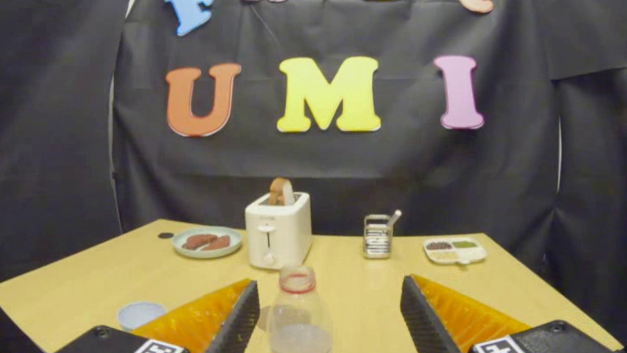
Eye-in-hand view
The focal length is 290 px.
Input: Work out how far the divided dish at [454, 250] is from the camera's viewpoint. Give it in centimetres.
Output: 64.0 cm.
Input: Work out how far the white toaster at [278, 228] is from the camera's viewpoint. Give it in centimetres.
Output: 63.5 cm.
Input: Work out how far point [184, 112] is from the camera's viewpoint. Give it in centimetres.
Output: 106.2 cm.
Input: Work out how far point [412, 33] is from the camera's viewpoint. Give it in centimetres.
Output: 92.0 cm.
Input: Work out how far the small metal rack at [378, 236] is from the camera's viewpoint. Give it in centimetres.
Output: 71.0 cm.
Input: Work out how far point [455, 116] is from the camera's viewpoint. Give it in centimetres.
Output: 87.7 cm.
